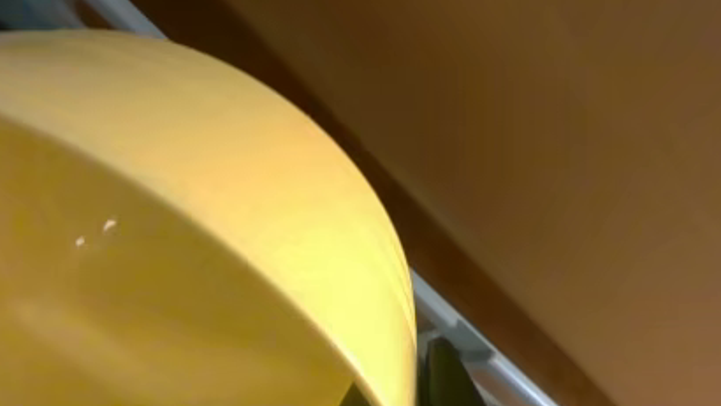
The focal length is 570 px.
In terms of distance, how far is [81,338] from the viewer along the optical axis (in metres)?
0.15

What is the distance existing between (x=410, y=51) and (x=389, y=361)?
0.30 m

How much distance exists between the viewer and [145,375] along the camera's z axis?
149mm

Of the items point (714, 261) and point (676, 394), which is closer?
point (714, 261)

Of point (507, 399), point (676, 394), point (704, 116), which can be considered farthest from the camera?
point (676, 394)

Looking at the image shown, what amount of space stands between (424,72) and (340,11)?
6.7 cm

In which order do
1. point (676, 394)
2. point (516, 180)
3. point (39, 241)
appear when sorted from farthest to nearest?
point (676, 394), point (516, 180), point (39, 241)

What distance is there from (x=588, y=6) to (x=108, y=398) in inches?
10.84

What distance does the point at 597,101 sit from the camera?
32.0 cm

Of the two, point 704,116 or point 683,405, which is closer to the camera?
point 704,116

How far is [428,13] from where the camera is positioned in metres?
0.33

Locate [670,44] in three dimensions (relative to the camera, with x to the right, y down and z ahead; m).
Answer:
(0.164, -0.083, 0.282)

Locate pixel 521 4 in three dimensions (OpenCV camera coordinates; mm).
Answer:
(89, -110, 302)

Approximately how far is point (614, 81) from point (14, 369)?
298 mm

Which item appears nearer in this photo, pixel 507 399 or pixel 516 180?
pixel 507 399

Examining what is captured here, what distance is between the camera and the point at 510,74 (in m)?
0.33

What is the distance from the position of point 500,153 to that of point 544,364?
212mm

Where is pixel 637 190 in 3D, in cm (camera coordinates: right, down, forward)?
(17.6, -0.8, 34.8)

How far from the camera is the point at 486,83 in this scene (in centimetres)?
34.4

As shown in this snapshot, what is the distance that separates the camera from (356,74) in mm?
385

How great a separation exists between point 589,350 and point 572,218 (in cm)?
14.5

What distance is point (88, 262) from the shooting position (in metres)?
0.15

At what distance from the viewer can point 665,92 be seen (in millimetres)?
299
